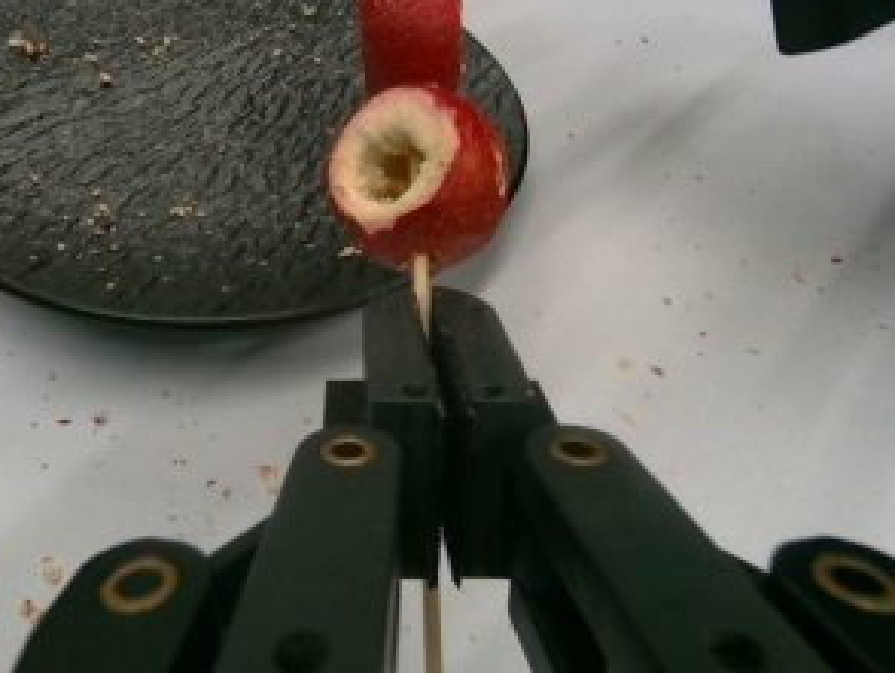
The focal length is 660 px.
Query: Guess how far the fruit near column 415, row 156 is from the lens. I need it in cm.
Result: 9.5 cm.
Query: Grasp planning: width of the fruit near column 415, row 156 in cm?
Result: 2.7 cm.
